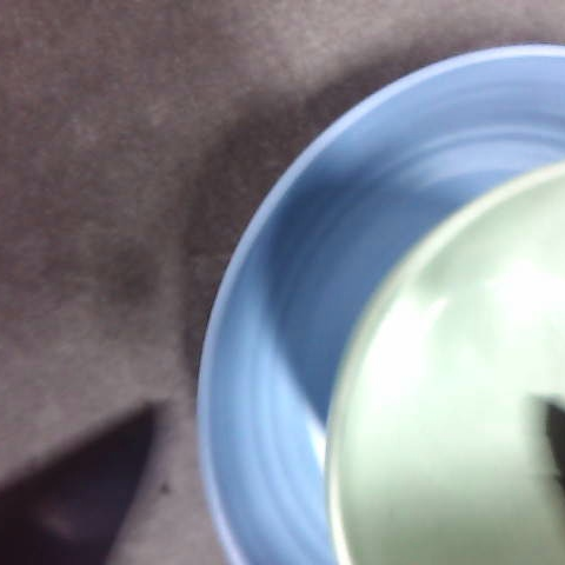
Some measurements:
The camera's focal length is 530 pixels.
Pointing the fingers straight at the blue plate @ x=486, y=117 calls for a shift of 0.039 m right and 0.061 m up.
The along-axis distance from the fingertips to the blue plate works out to 0.063 m.
